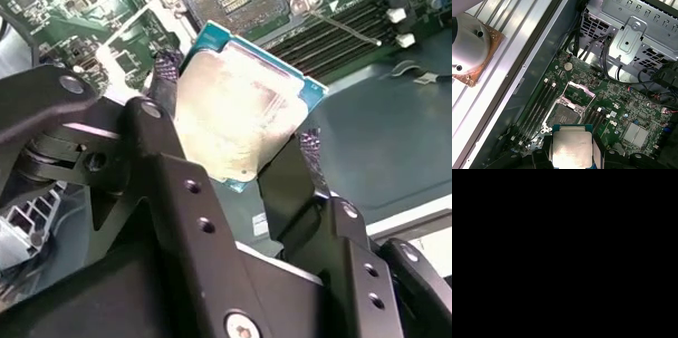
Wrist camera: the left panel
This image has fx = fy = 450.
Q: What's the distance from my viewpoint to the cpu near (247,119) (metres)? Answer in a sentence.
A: In camera coordinates, the cpu near (247,119) has a depth of 0.143 metres.
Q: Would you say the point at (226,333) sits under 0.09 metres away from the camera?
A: yep
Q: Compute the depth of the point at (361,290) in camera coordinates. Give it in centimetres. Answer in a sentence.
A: The camera is separated from the point at (361,290) by 8.9 centimetres.
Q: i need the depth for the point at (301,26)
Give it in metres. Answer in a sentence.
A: The point at (301,26) has a depth from the camera of 0.303 metres.
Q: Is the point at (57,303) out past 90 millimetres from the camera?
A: nope
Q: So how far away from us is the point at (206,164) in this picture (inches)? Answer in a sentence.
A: The point at (206,164) has a depth from the camera of 6.1 inches.
